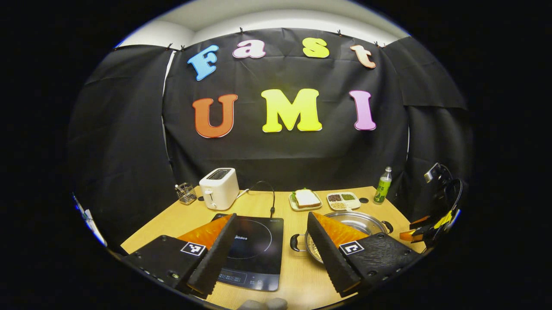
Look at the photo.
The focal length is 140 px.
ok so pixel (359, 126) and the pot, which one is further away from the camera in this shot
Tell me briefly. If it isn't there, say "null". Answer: That's pixel (359, 126).
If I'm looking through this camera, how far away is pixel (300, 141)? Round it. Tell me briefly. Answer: Approximately 77 cm.
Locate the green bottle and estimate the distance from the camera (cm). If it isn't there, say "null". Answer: (382, 186), 46 cm
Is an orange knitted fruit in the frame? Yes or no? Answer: No
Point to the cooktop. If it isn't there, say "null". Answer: (254, 252)
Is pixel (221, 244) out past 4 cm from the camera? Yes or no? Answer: Yes
